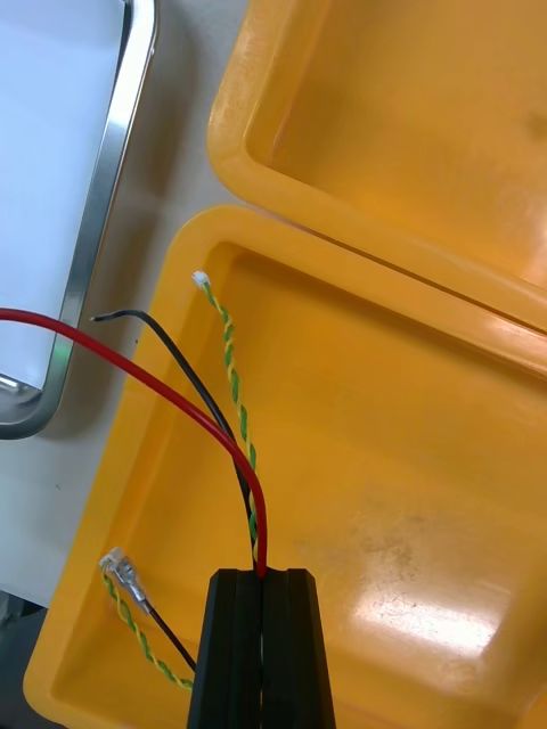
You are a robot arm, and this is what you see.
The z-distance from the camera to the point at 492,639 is 11.8 inches.
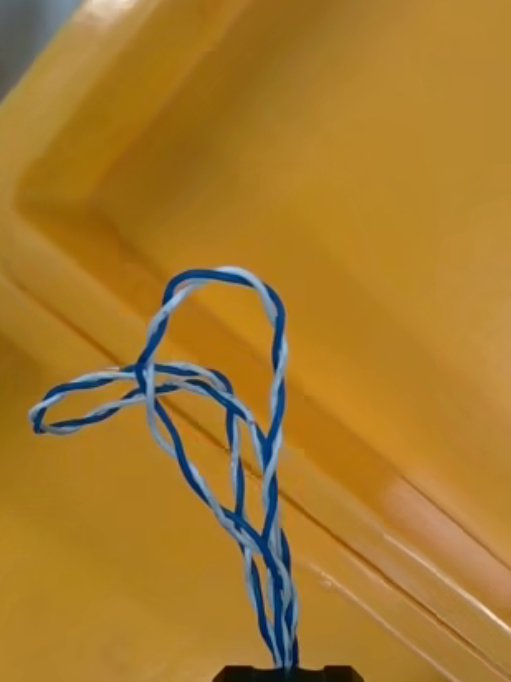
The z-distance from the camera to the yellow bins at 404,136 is 10.0 inches.
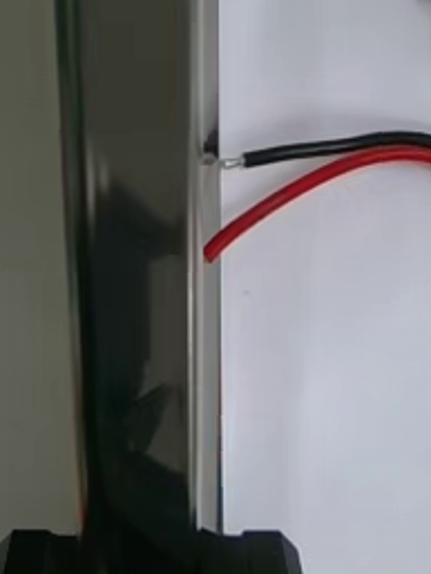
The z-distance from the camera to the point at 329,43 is 4.5 inches.
